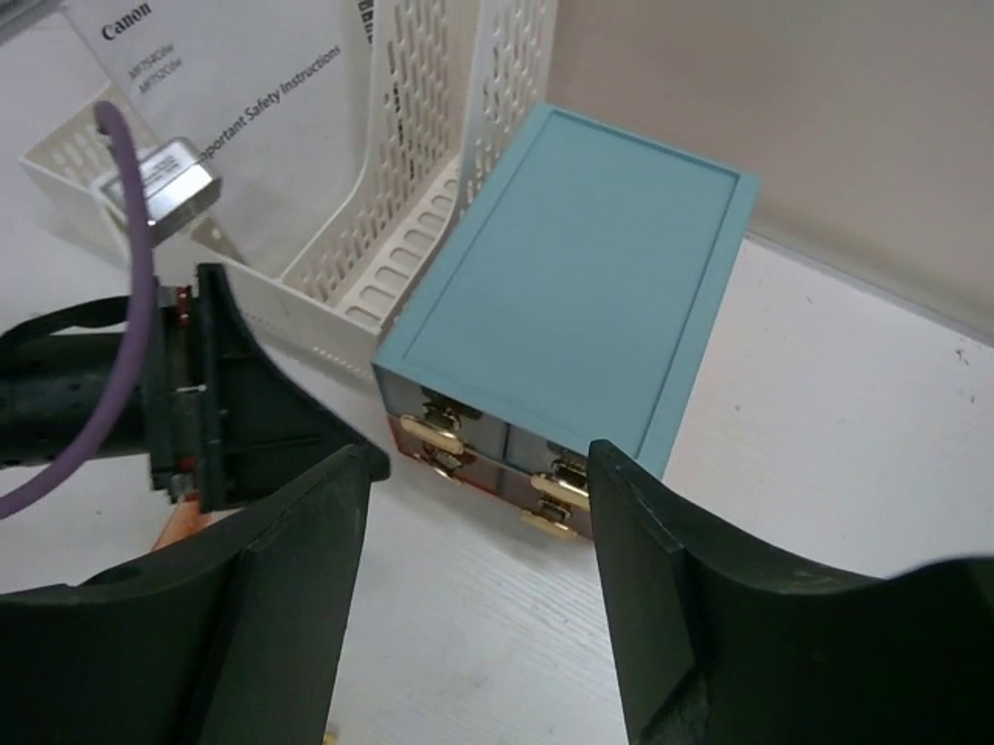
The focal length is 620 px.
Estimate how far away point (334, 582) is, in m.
0.118
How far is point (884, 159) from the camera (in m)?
0.469
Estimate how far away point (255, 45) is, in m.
0.367
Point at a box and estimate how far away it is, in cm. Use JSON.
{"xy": [590, 280], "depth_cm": 35.8}
